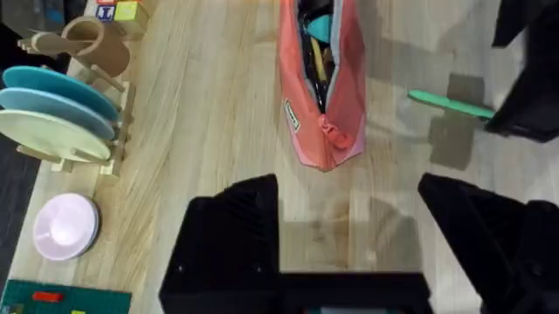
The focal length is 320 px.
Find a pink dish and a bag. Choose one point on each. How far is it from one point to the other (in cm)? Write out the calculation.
Pink dish: pixel (66, 221), depth ≈ 38.9 cm
Bag: pixel (327, 120), depth ≈ 29.6 cm
Difference across the image ≈ 32.3 cm
Depth difference = 38.9 − 29.6 = 9.3 cm
Distance = √(difference across the image² + depth difference²) = √(32.3² + 9.3²) = 33.6 cm
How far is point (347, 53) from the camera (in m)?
0.32
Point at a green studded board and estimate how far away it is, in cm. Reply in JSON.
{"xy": [92, 301], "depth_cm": 36.7}
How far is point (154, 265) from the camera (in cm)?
37.3
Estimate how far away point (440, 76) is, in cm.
39.0
